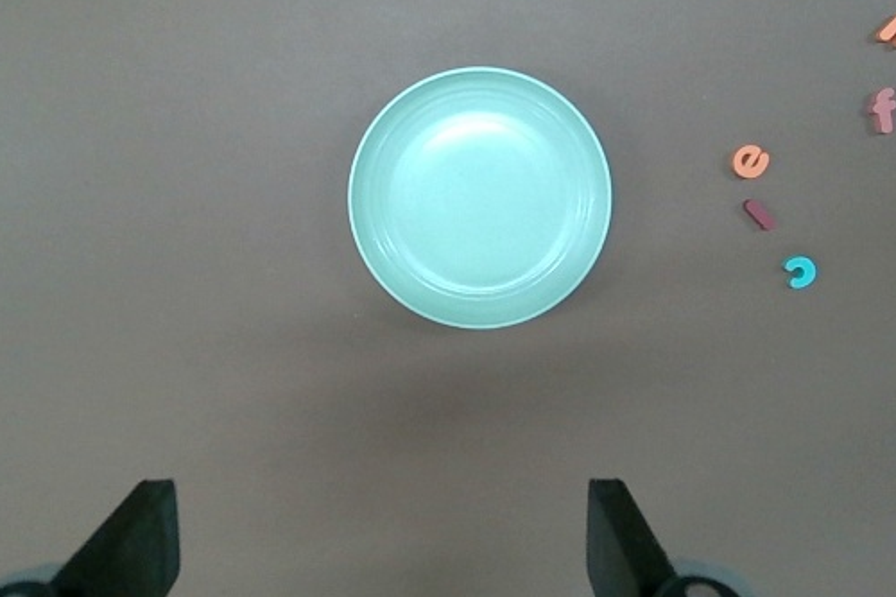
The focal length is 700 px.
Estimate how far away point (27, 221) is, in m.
0.565
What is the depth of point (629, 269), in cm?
54.9
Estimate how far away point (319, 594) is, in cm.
59.7
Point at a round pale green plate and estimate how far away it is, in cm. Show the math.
Location: (481, 192)
Edges: (350, 198), (611, 198)
Apparent size = 611 - 350 = 261 px
Real size ≈ 19.6 cm
Distance = focal length × real size / apparent size = 700 × 19.6 / 261 = 52.6 cm
